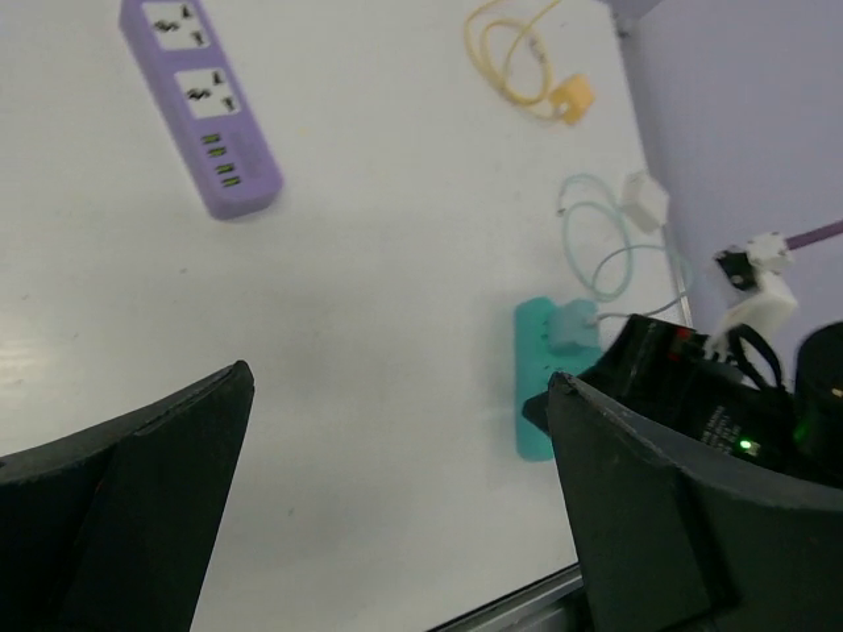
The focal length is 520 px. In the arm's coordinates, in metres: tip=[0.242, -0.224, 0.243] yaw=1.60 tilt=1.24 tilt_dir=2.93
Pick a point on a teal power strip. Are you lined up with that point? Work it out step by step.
Teal power strip: at (555, 339)
Where the gripper would land, going straight down: (207, 425)
Offset right in the picture ≈ 0.278 m
Offset up in the picture ≈ 0.088 m
Picture right, in the arm's axes = (cos(yaw), sin(yaw)) = (cos(1.60), sin(1.60)) = (-0.029, 1.000)
Picture up, in the arm's axes = (-sin(yaw), cos(yaw)) = (-1.000, -0.029)
Move = offset right × picture right + offset up × picture up = 0.278 × (-0.029, 1.000) + 0.088 × (-1.000, -0.029) = (-0.096, 0.275) m
Goal = tip + move = (0.242, -0.224) + (-0.096, 0.275) = (0.146, 0.051) m
Length of the move = √((-0.096)² + 0.275²) = 0.291 m
Lined up (within 0.02 m)? 0.291 ≥ 0.02, so no
